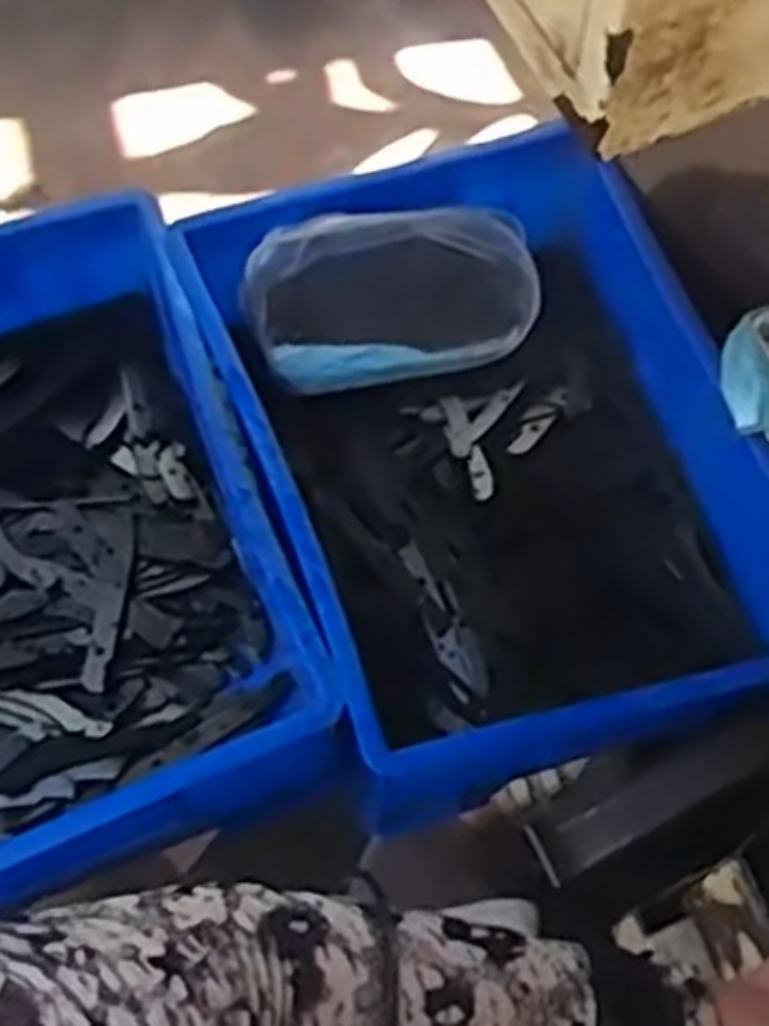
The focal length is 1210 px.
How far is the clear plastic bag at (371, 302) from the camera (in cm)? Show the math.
Edges: (245, 317), (539, 272)
Actual span ≈ 20.3 cm
Span in pixels = sqrt((539 - 245)^2 + (317 - 272)^2) = 297 px
Distance = focal length * actual span / span in pixels = 1210 * 20.3 / 297 = 82.7 cm
